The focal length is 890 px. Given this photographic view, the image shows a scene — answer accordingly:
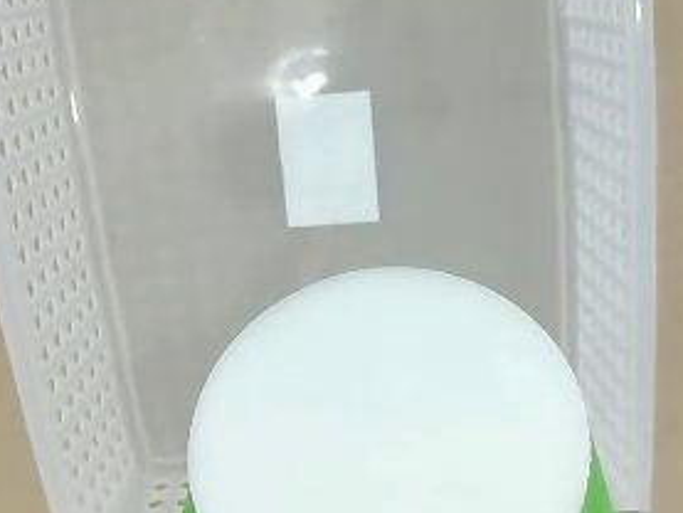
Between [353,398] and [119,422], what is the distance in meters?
0.268

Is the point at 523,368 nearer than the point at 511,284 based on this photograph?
Yes

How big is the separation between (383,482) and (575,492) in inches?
1.00

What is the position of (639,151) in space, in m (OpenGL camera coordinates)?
(0.089, 0.032, -0.257)

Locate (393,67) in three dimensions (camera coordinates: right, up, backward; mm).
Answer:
(19, 69, -323)

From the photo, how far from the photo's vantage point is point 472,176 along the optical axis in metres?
0.335

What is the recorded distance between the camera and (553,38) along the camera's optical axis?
31.8 cm

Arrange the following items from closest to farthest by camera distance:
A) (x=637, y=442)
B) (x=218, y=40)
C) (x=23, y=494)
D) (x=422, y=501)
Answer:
(x=422, y=501)
(x=637, y=442)
(x=218, y=40)
(x=23, y=494)

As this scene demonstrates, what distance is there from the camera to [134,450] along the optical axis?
1.214 feet

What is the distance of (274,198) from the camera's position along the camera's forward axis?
34.0cm

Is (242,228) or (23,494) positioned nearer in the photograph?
(242,228)

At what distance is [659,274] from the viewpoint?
34.8 centimetres

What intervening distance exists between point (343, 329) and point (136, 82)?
0.231 meters

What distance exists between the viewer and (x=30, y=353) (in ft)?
0.945

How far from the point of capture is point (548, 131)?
32.9 centimetres

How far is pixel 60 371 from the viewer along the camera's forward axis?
12.21 inches

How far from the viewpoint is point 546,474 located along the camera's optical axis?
11.0cm

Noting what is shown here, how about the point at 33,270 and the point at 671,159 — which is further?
the point at 671,159

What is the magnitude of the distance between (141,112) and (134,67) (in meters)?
0.017

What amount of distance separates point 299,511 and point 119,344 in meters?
0.266

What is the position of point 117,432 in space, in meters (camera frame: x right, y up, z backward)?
(-0.093, -0.072, -0.356)

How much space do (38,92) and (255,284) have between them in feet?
0.369

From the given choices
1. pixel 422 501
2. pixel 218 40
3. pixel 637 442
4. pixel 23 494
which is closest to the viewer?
pixel 422 501
